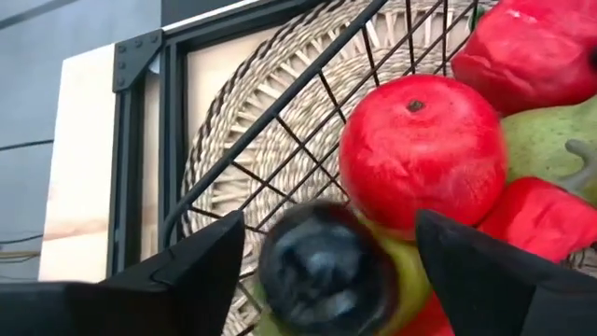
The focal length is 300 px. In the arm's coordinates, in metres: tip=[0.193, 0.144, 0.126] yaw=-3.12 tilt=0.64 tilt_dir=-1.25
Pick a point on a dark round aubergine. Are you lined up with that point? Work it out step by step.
Dark round aubergine: pixel (326, 270)
Where the gripper would land if it went straight down: (334, 226)
Offset right in the picture ≈ -0.003 m
Offset up in the picture ≈ -0.017 m
Picture right, in the arm's axes = (cos(yaw), sin(yaw)) = (cos(-3.12), sin(-3.12)) = (-1.000, -0.022)
Picture up, in the arm's axes = (-sin(yaw), cos(yaw)) = (0.022, -1.000)
Move = offset right × picture right + offset up × picture up = -0.003 × (-1.000, -0.022) + (-0.017) × (0.022, -1.000) = (0.003, 0.017) m
Goal = tip + move = (0.193, 0.144) + (0.003, 0.017) = (0.196, 0.161) m
Length of the move = √(0.003² + 0.017²) = 0.017 m
Lined up (within 0.02 m)? 0.017 < 0.02, so yes
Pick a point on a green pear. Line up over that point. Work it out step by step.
Green pear: pixel (539, 129)
Where the gripper would land if it went straight down: (334, 226)
Offset right in the picture ≈ 0.099 m
Offset up in the picture ≈ 0.048 m
Picture right, in the arm's axes = (cos(yaw), sin(yaw)) = (cos(-3.12), sin(-3.12)) = (-1.000, -0.022)
Picture up, in the arm's axes = (-sin(yaw), cos(yaw)) = (0.022, -1.000)
Move = offset right × picture right + offset up × picture up = 0.099 × (-1.000, -0.022) + 0.048 × (0.022, -1.000) = (-0.098, -0.050) m
Goal = tip + move = (0.193, 0.144) + (-0.098, -0.050) = (0.095, 0.094) m
Length of the move = √((-0.098)² + (-0.050)²) = 0.110 m
Already lined up (within 0.02 m)? 0.110 ≥ 0.02, so no
